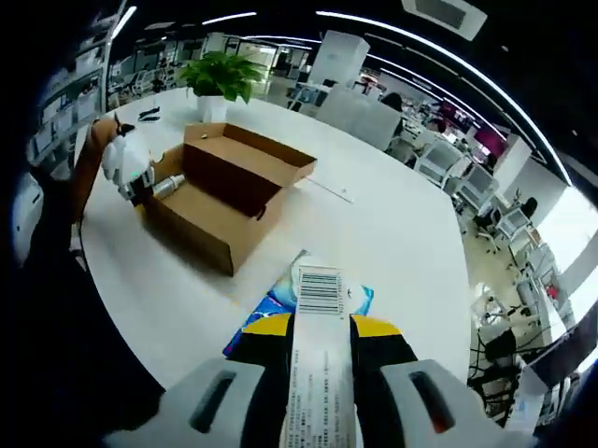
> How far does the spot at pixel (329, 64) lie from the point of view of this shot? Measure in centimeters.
386.8 cm
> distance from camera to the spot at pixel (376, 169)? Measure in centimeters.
75.1 cm
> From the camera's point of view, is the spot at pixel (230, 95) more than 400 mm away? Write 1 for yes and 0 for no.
1
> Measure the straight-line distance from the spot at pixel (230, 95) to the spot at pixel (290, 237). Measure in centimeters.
63.2 cm
